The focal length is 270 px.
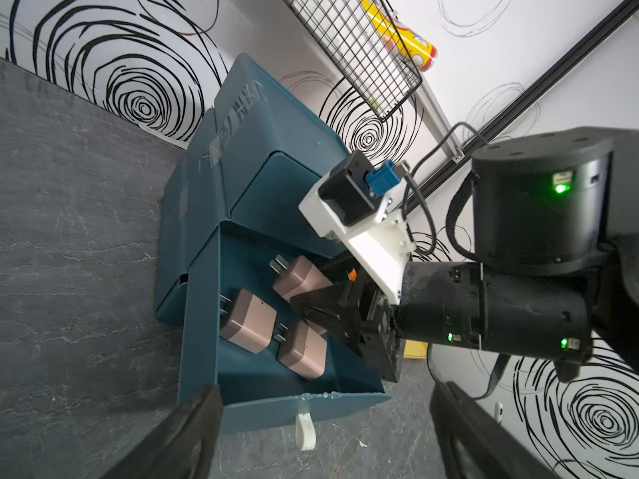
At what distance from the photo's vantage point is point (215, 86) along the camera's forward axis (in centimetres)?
52.1

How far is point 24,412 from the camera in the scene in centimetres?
19.2

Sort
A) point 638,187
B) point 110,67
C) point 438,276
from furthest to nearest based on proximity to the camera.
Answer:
point 110,67 > point 438,276 > point 638,187

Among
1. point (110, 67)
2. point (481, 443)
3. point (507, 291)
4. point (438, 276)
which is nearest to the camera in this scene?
point (481, 443)

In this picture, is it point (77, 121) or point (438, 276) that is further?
point (77, 121)

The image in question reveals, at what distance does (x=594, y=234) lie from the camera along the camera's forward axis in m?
0.127

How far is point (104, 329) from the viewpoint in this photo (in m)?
0.255

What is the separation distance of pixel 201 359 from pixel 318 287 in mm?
114

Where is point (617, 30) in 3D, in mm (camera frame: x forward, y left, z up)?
(675, -766, 503)

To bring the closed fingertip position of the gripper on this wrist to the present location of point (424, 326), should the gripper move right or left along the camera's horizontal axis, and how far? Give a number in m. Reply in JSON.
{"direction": "right", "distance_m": 0.070}

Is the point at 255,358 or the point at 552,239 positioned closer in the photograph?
the point at 552,239

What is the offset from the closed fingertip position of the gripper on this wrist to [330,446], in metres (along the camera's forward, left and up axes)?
(0.248, -0.012, -0.198)

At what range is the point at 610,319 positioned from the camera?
14.7 cm

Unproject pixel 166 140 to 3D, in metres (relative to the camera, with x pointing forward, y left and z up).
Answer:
(0.544, 0.305, 0.185)

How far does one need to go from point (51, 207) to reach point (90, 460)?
0.238 metres

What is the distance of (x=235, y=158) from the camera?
0.240 metres

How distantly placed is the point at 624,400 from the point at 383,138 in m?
0.744

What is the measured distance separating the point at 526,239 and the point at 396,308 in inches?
3.50

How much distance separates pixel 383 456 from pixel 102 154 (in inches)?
22.59

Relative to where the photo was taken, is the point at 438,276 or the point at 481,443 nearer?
the point at 481,443

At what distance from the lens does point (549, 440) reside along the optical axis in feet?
1.872

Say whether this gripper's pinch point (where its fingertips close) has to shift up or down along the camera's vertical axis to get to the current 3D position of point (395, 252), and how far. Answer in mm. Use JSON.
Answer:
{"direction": "up", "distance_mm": 42}

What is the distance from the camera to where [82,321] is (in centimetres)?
24.8

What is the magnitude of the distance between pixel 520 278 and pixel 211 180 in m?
0.263

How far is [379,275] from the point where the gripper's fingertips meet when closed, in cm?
9.3

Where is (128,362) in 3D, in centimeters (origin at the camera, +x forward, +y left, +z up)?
(25.2, 17.7, -10.8)

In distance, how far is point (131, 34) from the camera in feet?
1.414
